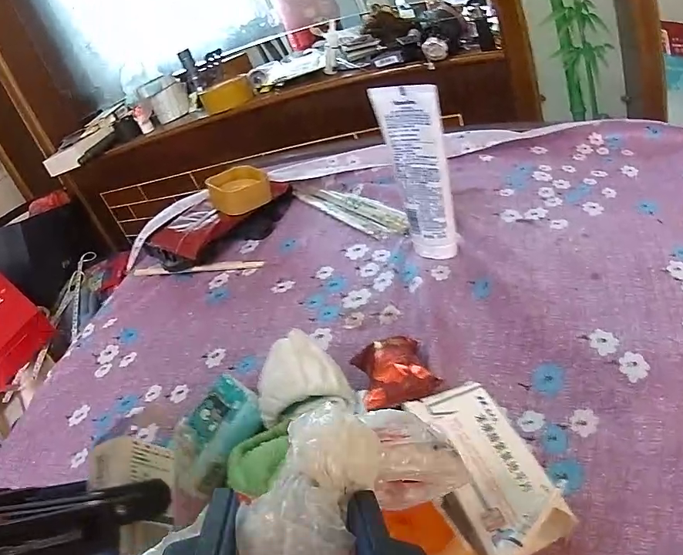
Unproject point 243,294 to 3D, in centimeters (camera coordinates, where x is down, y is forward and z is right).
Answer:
(1.6, 47.0, -9.8)

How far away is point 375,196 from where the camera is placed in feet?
1.836

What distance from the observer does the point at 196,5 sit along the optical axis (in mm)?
1219

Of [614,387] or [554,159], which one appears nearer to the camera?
[614,387]

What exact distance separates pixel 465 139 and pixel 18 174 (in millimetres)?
1412

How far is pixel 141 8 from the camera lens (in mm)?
1200

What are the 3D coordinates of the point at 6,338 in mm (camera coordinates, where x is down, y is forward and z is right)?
(101, 851, -735)

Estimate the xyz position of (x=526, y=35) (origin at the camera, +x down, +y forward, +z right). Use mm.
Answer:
(-438, 708, 325)

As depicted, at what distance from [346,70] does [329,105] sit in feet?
0.268

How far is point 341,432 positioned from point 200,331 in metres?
0.352

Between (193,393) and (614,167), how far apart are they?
20.92 inches

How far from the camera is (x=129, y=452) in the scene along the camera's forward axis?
21.0cm

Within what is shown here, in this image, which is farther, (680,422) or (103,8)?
(103,8)

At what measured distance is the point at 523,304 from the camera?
0.351 metres

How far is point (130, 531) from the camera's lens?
183 mm

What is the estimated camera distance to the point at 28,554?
108 mm

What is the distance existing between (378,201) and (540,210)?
186mm

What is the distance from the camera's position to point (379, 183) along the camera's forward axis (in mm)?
580

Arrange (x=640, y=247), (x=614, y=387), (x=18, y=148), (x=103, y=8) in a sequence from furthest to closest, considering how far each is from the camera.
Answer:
(x=18, y=148)
(x=103, y=8)
(x=640, y=247)
(x=614, y=387)

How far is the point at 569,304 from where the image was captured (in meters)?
0.340

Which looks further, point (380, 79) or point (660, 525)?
point (380, 79)

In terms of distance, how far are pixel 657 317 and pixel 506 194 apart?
234mm

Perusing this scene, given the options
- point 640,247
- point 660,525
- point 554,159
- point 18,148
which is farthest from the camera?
point 18,148
